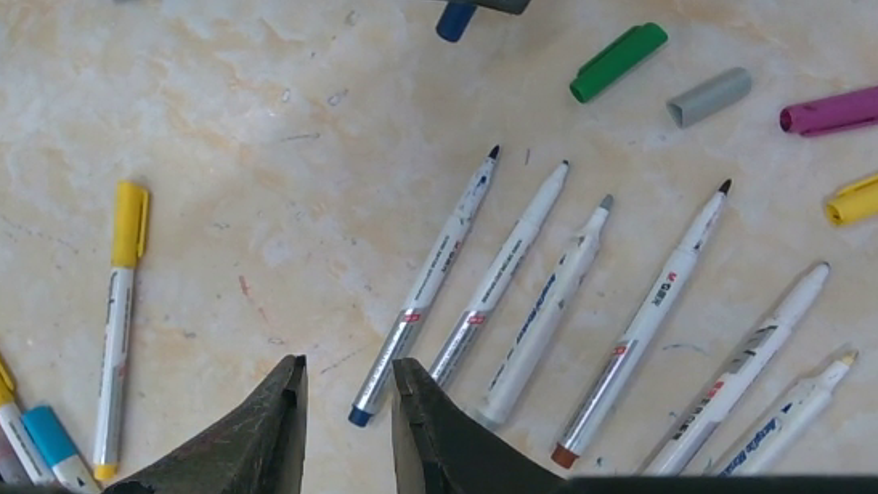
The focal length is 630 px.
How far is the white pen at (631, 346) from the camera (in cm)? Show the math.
Physical span ≈ 13.5 cm
Endpoints: (560, 466), (730, 182)
Span in pixels = sqrt((730 - 560)^2 + (466 - 182)^2) = 331 px
Distance = focal length * physical span / span in pixels = 630 * 13.5 / 331 = 25.7 cm
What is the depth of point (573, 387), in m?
0.265
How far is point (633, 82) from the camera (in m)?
0.269
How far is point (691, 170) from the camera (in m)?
0.262
